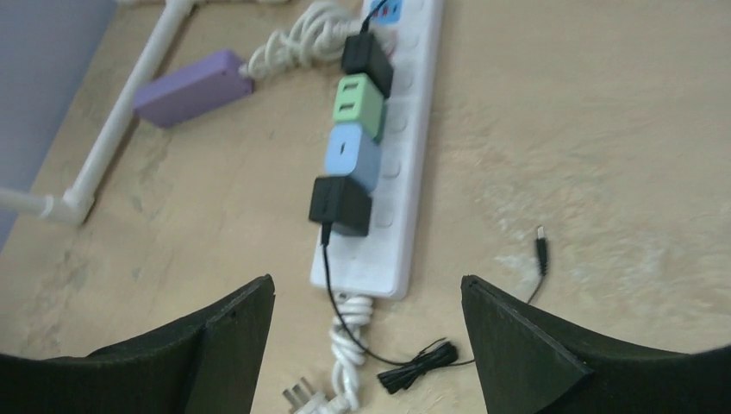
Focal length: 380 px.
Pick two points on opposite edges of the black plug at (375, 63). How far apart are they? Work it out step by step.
True span ~ 4.9 cm
Opposite edges: (345, 44), (393, 74)
Span in pixels = sqrt((393 - 345)**2 + (74 - 44)**2) = 57 px
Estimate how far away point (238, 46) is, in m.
0.495
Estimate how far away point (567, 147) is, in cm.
28.9
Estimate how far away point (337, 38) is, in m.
0.343
